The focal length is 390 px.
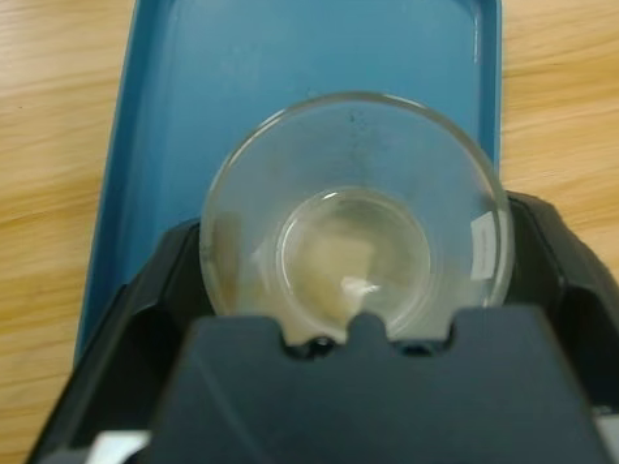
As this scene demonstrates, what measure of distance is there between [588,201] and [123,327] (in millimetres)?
192

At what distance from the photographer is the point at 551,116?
0.579ft

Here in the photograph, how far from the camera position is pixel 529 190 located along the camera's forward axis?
17.2 cm

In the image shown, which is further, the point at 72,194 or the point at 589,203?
the point at 72,194

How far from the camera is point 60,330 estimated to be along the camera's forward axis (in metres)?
0.18

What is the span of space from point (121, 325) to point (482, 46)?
0.19 metres

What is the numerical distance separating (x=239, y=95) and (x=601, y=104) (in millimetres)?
176

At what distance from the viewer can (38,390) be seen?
0.590 ft

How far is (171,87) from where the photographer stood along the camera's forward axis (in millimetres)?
195

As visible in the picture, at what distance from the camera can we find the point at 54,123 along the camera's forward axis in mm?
200

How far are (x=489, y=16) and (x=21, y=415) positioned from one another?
28.0 cm

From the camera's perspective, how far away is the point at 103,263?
0.585 feet

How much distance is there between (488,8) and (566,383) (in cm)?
19.3

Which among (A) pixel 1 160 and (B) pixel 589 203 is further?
(A) pixel 1 160

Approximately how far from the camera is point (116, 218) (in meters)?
0.18

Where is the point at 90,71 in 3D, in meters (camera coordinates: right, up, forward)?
(-0.106, 0.078, 0.202)

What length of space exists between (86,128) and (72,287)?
0.07 m

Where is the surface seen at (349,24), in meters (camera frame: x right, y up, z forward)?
(0.020, 0.102, 0.190)

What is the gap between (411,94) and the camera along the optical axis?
0.18m

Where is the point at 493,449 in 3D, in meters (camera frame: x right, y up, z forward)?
(0.020, -0.024, 0.040)
